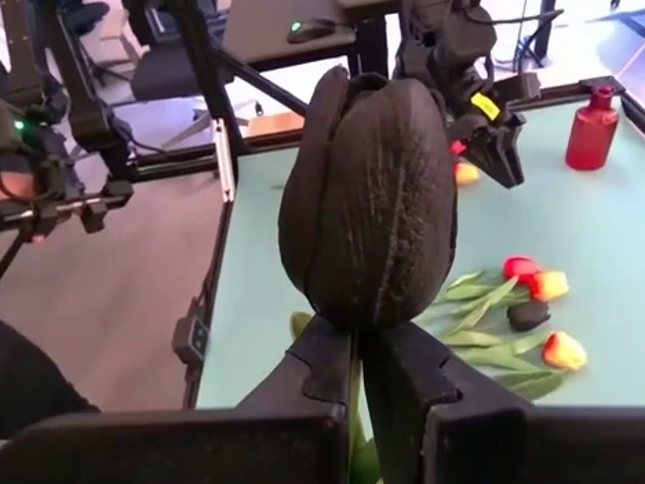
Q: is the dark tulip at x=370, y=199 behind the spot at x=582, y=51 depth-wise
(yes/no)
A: no
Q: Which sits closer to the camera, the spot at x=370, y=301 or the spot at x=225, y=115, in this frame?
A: The spot at x=370, y=301 is nearer.
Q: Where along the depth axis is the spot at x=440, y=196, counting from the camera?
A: It's roughly 0.085 metres from the lens.
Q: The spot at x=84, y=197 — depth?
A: Somewhere near 0.696 metres.
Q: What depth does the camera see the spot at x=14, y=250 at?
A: Roughly 2.262 metres from the viewpoint.
